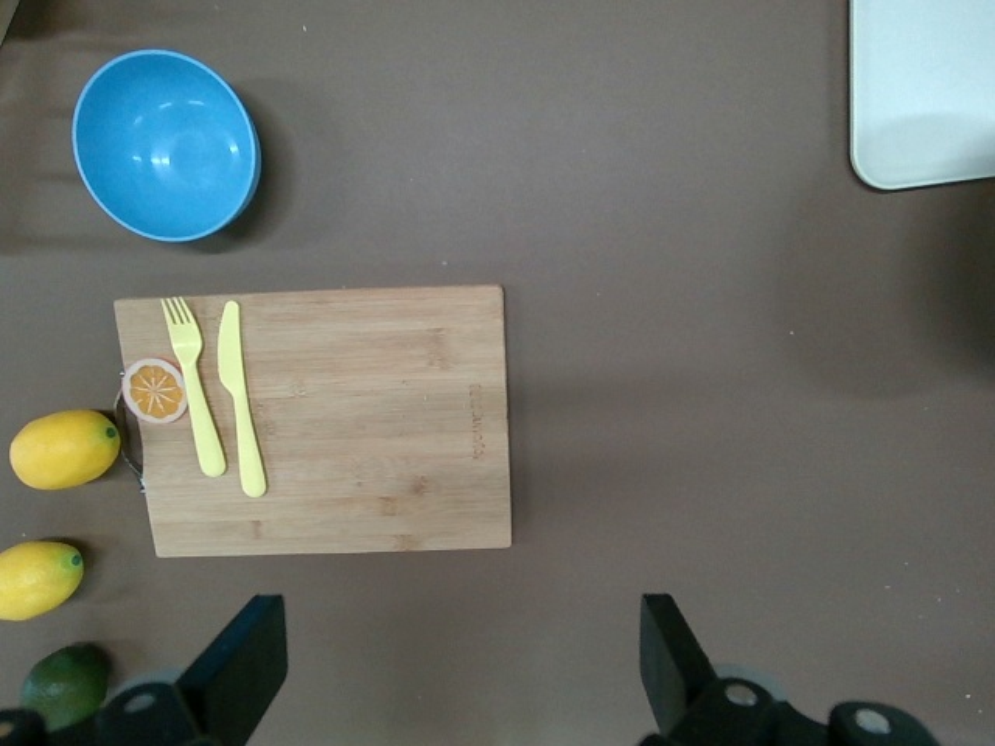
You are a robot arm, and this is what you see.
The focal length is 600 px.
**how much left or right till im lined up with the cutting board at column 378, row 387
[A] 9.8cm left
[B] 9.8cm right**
A

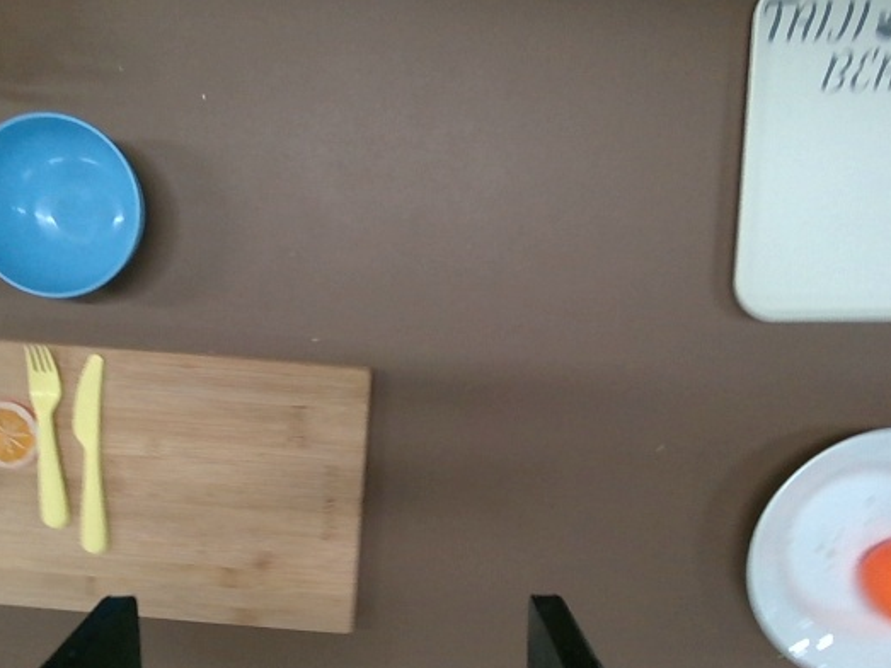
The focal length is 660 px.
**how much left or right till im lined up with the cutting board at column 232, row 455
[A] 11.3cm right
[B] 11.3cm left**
B

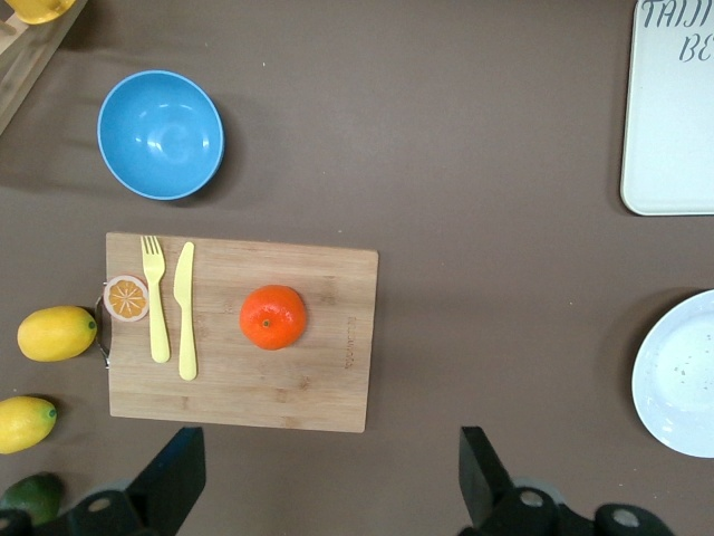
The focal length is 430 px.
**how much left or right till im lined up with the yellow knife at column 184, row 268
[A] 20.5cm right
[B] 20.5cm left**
B

